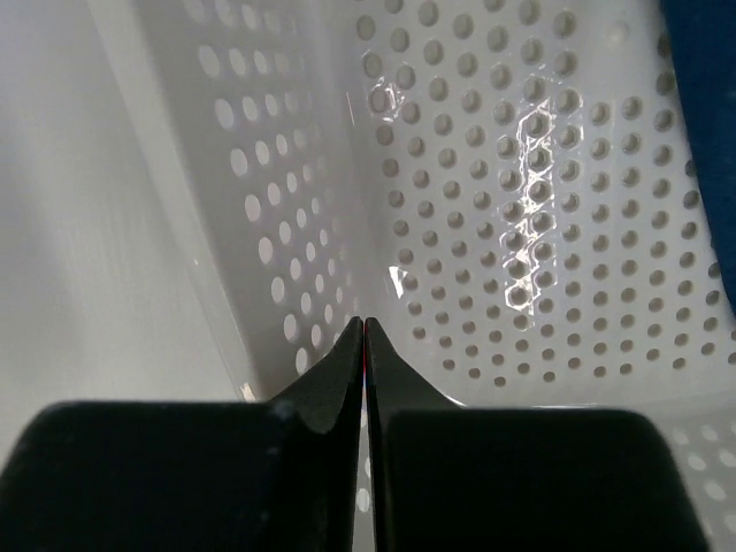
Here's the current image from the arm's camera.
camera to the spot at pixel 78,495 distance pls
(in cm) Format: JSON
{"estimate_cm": 3.1}
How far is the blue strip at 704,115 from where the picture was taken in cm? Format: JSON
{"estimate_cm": 14.7}
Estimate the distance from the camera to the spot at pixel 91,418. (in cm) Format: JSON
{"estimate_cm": 3.3}
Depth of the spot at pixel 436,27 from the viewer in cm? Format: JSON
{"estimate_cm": 15.0}
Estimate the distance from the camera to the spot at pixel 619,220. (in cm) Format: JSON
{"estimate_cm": 16.8}
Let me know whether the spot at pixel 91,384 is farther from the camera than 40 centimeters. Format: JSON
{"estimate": false}
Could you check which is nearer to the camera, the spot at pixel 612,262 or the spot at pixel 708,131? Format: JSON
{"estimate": "spot at pixel 708,131"}
